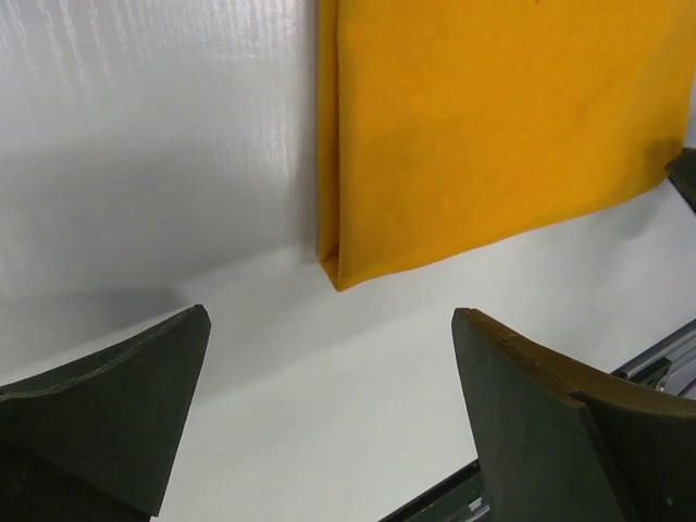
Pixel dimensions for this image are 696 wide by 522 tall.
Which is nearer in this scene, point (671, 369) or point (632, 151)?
point (632, 151)

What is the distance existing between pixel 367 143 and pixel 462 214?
71 mm

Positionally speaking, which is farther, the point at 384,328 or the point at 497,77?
the point at 384,328

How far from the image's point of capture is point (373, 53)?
0.146m

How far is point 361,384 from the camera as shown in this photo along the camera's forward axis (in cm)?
23.3

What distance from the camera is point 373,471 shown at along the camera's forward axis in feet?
0.917

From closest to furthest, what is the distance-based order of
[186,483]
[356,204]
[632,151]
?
[356,204]
[186,483]
[632,151]

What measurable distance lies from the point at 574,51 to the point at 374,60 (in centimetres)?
11.3

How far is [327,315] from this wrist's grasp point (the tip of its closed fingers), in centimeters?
4.9

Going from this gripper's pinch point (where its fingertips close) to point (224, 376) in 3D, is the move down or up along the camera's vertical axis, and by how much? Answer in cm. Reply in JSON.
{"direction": "down", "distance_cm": 2.9}

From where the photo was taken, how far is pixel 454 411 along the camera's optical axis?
30.1 cm

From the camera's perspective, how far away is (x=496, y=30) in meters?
0.169

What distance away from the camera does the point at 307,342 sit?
7.80 inches

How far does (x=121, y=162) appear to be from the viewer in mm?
127

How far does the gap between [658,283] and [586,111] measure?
0.264 meters

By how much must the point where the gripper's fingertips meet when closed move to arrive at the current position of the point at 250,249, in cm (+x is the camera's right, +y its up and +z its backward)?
(-3.2, 2.5, -1.3)

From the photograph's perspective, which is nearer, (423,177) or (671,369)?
(423,177)

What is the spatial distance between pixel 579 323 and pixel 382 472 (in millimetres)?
200

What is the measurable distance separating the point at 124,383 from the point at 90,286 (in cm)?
5.9

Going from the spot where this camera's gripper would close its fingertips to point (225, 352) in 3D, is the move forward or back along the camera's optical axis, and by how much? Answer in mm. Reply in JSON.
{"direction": "forward", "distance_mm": 28}

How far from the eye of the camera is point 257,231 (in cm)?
16.1

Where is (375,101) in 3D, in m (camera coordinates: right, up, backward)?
(0.009, 0.060, -0.154)

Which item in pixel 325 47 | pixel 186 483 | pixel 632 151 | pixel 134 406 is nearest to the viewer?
pixel 134 406

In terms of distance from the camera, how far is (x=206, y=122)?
0.135 m

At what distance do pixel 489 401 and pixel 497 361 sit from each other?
0.047ft

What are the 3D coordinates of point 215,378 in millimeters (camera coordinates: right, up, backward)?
(-57, -48, -180)

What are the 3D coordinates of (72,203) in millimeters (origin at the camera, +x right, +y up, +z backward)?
(-83, 19, -125)
